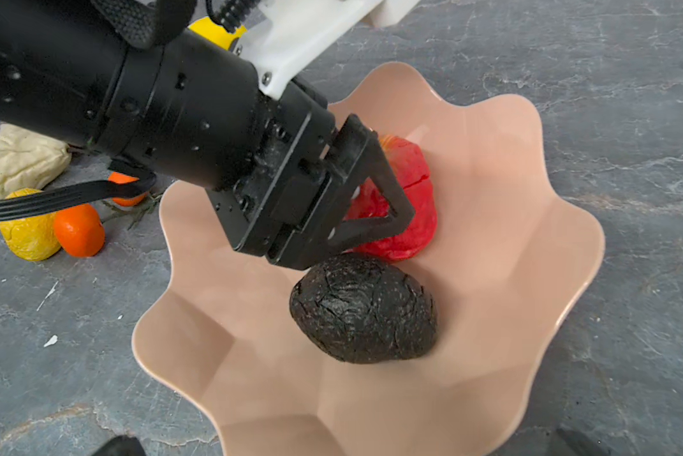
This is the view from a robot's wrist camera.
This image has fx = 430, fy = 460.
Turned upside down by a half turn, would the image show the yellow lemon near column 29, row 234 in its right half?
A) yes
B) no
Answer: A
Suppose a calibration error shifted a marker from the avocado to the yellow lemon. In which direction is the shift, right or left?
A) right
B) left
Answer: B
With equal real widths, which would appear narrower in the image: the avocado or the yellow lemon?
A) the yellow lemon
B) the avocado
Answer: A
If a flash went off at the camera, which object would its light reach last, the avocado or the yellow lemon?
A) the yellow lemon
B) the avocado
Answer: A
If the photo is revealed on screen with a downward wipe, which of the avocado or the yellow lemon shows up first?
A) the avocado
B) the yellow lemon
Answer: B
